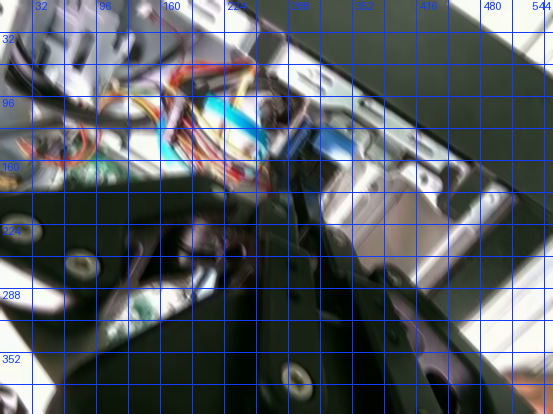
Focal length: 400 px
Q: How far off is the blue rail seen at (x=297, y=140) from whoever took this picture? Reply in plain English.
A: About 171 mm from the camera.
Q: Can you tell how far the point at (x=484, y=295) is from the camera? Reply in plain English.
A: The camera is 158 mm from the point at (x=484, y=295).
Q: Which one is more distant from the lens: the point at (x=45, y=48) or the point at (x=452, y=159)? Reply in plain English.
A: It's the point at (x=45, y=48).
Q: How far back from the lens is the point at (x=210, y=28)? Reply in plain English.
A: About 145 mm from the camera.
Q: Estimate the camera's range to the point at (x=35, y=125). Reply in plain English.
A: The point at (x=35, y=125) sits about 271 mm away.
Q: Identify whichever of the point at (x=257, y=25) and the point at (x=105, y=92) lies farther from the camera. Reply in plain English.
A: The point at (x=105, y=92).
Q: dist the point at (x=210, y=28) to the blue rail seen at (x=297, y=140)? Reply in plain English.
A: I get 55 mm.
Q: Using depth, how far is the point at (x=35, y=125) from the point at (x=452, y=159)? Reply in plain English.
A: 265 mm
